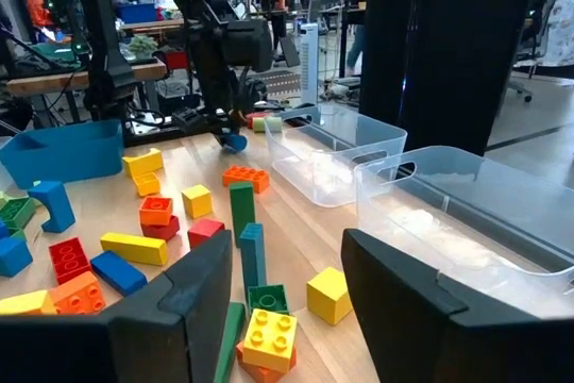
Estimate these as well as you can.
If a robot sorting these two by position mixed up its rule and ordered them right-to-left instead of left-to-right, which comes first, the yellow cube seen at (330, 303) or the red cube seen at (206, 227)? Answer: the yellow cube
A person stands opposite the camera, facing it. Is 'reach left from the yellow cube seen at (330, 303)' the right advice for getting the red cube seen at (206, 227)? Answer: no
